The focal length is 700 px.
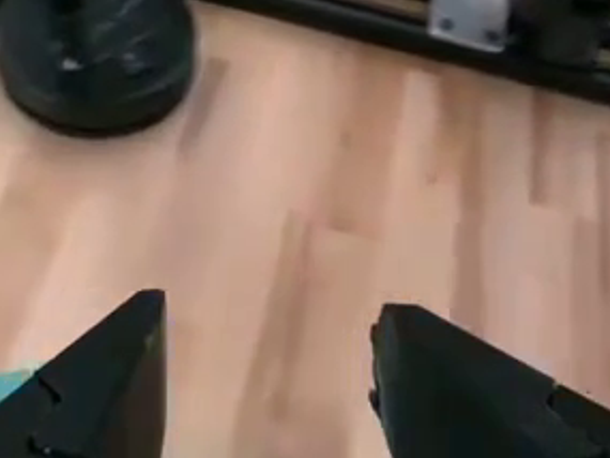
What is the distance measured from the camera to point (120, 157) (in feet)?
1.333

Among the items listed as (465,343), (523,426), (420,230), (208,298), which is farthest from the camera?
(420,230)

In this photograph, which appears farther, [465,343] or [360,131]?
[360,131]

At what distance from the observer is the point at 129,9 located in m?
0.425

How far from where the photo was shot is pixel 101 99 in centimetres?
39.4

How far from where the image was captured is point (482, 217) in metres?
0.441

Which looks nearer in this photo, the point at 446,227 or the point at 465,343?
the point at 465,343

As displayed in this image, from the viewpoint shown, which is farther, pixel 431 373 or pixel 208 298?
pixel 208 298

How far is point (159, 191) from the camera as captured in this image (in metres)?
0.401

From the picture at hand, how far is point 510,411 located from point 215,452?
29.0 centimetres

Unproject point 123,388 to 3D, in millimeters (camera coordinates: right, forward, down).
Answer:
(-19, 71, 17)

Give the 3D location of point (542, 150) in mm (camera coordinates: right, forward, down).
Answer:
(153, 476, -52)

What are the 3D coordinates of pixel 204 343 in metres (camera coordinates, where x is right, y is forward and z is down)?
(-0.054, 0.365, 0.060)

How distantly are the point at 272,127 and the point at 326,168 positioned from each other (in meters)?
0.043

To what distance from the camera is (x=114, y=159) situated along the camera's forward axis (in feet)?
1.327

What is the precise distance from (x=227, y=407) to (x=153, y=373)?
27.6cm

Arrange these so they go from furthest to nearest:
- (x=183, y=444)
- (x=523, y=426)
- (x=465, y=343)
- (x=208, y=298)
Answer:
1. (x=208, y=298)
2. (x=183, y=444)
3. (x=465, y=343)
4. (x=523, y=426)

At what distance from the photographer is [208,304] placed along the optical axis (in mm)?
376

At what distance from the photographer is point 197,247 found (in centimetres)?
39.0

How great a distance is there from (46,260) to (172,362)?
0.090 m

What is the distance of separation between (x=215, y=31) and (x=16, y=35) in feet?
0.438

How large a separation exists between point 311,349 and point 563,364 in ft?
0.465

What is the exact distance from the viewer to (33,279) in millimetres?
360
